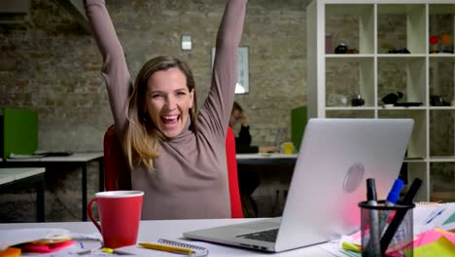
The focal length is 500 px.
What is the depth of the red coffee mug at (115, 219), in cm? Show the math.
Edge pixels: (115, 190), (115, 248)
True size across the line of sight ≈ 11.4 cm
Apparent size = 248 - 190 = 58 px
Distance from the camera = focal length * true size / apparent size = 500 * 11.4 / 58 = 98.3 cm
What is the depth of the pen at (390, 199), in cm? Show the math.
Edge pixels: (403, 181), (380, 228)
True size across the line of sight ≈ 9.4 cm
Apparent size = sqrt((403 - 380)^2 + (228 - 181)^2) = 52 px
Distance from the camera = focal length * true size / apparent size = 500 * 9.4 / 52 = 90.4 cm
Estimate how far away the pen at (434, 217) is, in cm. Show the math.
Edge pixels: (425, 223), (445, 209)
True size across the line of sight ≈ 5.7 cm
Apparent size = sqrt((445 - 425)^2 + (223 - 209)^2) = 24 px
Distance from the camera = focal length * true size / apparent size = 500 * 5.7 / 24 = 118.8 cm
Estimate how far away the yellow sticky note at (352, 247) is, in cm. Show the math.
Edge pixels: (341, 245), (361, 248)
True size across the line of sight ≈ 4.0 cm
Apparent size = sqrt((361 - 341)^2 + (248 - 245)^2) = 20 px
Distance from the camera = focal length * true size / apparent size = 500 * 4.0 / 20 = 100.0 cm
